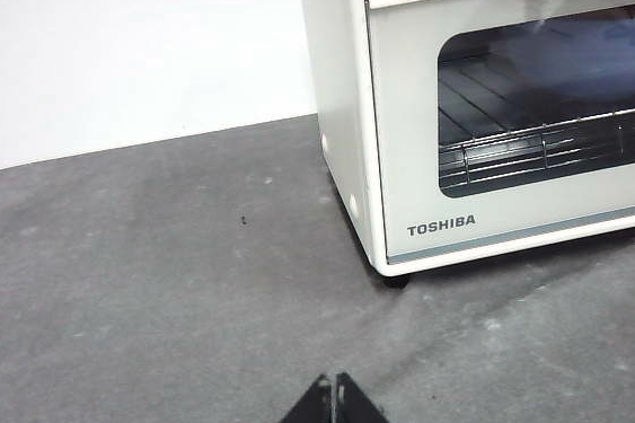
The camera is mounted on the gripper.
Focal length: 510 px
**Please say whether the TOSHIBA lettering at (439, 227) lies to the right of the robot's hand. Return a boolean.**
True

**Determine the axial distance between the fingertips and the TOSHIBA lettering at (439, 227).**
Around 181 millimetres

